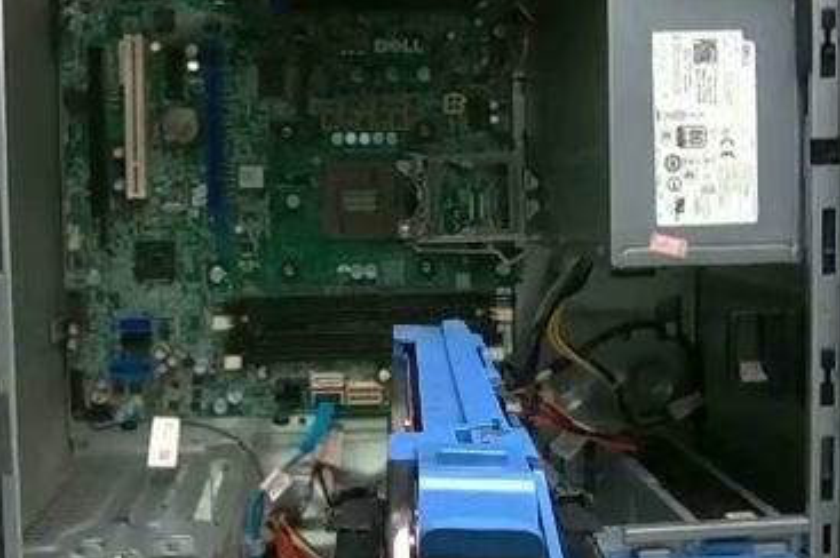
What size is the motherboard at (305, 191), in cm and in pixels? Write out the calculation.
Actual size ≈ 24.5 cm
Opposite edges: (65, 198), (530, 185)
Size in the image = √((530 - 65)² + (198 - 185)²) = 465 px
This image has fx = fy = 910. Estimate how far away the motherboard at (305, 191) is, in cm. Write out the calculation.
Distance = focal length · actual size / size in the image = 910 · 24.5 / 465 = 47.9 cm
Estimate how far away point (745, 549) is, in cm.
36.3
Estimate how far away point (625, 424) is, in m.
0.509
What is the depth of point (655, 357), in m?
0.514
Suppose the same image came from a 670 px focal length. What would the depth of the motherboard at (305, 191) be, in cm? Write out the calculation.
Distance = focal length · actual size / size in the image = 670 · 24.5 / 465 = 35.3 cm
